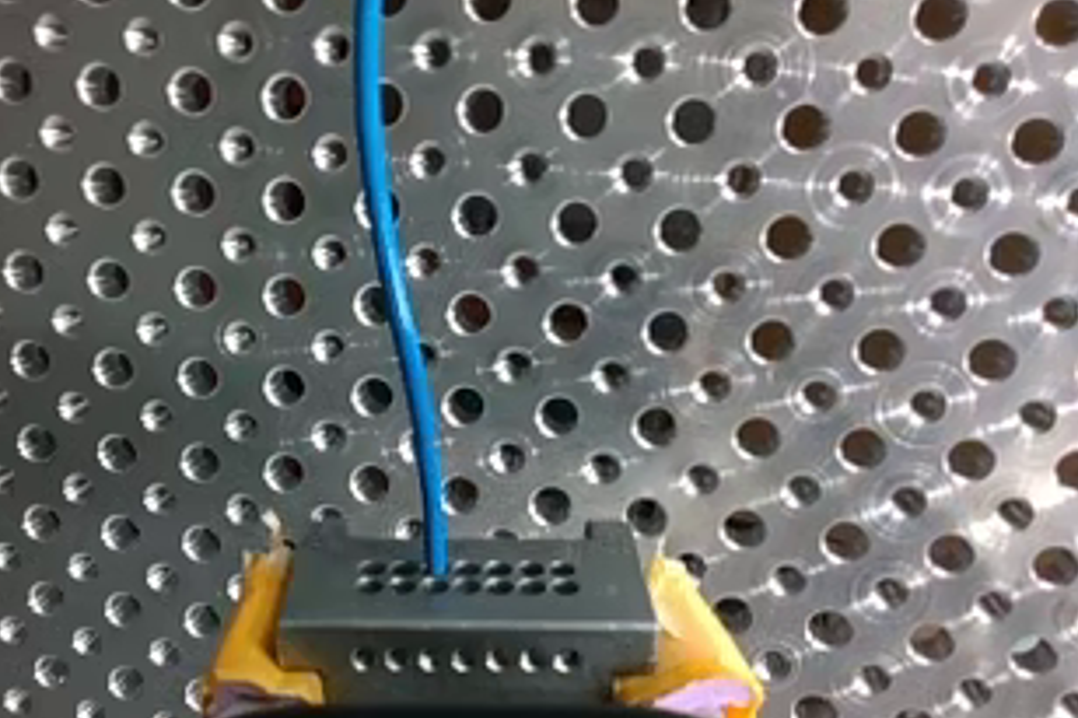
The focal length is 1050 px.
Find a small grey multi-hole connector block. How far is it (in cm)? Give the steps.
Position in the image: (516, 632)
Edges: (285, 612), (652, 612)
Size in pixels = 652 - 285 = 367 px
True size ≈ 4.0 cm
Depth = focal length * true size / size in pixels = 1050 * 4.0 / 367 = 11.4 cm
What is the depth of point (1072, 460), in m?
0.20
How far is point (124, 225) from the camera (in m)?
0.23
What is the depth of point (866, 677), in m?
0.23
